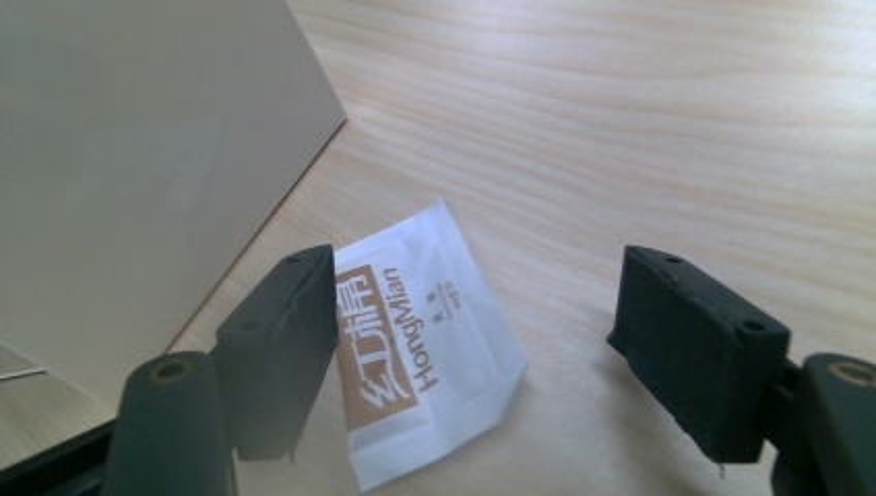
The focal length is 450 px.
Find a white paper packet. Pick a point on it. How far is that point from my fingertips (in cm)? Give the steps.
Where the fingertips would meet: at (472, 273), depth ≈ 11.2 cm
White paper packet: at (430, 356), depth ≈ 12.4 cm
Forward = object depth - fingertip depth = 12.4 - 11.2 = 1.2 cm
Right of the fingertips ≈ -1.1 cm
Down from the fingertips ≈ 2.3 cm
Distance = √(forward² + right² + down²) = √(1.2² + (-1.1)² + 2.3²) = 2.8 cm
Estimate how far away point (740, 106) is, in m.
0.139
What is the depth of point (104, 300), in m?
0.119
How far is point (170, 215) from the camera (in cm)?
12.7
